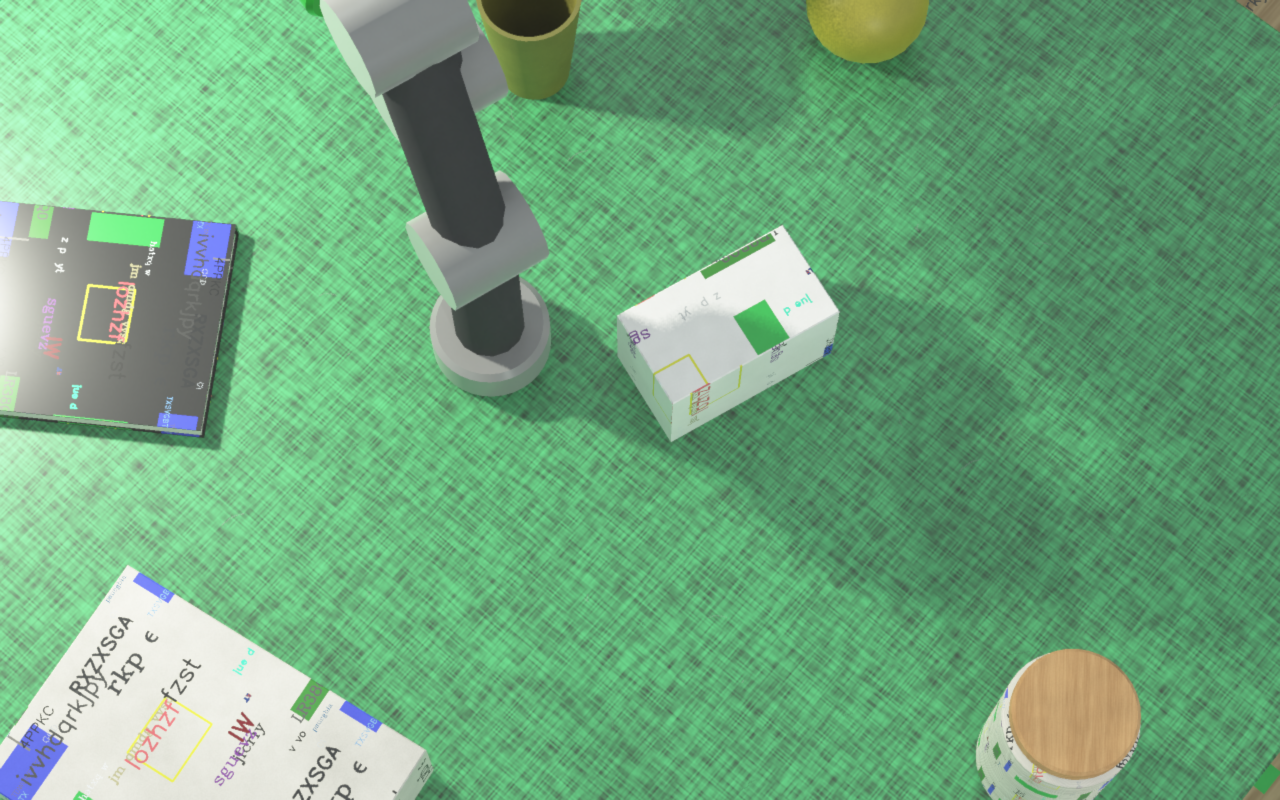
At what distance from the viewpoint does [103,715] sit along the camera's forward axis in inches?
59.75

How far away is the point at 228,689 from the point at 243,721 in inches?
0.85

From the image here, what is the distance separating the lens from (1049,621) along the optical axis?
1602 mm

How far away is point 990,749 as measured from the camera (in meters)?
1.508

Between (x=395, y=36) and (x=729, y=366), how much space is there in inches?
13.98

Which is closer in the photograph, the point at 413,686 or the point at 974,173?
the point at 413,686

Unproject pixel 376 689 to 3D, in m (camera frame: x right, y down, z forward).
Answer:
(-0.163, 0.179, 1.586)

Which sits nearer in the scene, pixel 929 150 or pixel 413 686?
pixel 413 686

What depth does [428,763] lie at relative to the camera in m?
1.541

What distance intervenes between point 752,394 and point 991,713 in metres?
0.261

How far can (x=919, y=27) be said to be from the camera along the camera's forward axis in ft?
5.540

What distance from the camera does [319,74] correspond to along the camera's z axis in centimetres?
172.5

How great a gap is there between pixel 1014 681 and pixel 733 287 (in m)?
0.308

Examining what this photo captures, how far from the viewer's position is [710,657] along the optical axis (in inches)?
62.74

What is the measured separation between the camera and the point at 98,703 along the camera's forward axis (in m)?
1.520

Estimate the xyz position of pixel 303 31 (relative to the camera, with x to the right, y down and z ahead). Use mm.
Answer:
(-228, -250, 1735)
